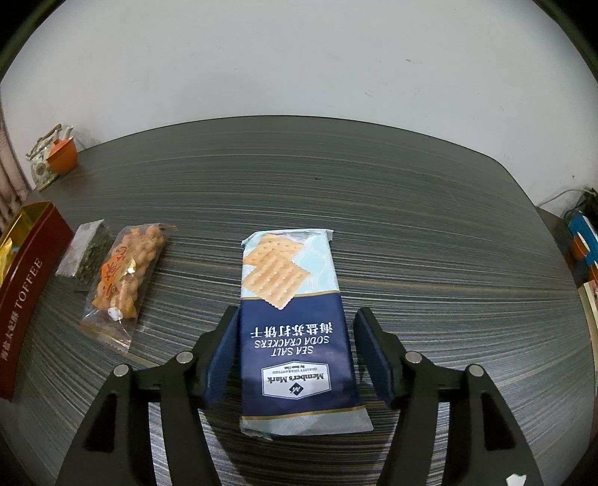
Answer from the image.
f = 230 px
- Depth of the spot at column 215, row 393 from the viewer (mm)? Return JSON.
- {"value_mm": 64}
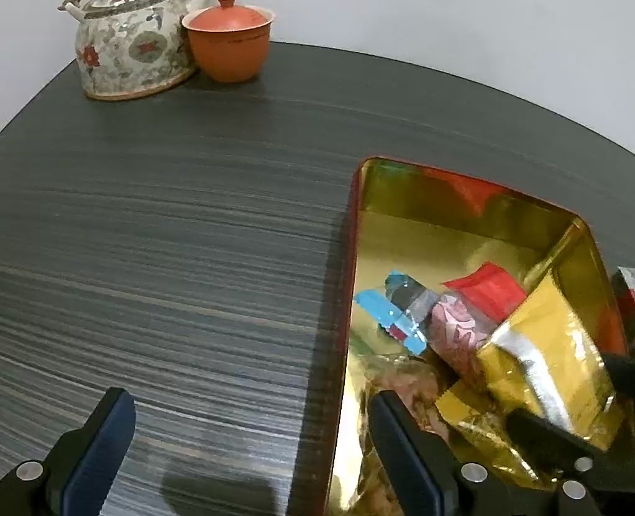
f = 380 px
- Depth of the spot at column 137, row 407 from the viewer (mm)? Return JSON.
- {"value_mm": 168}
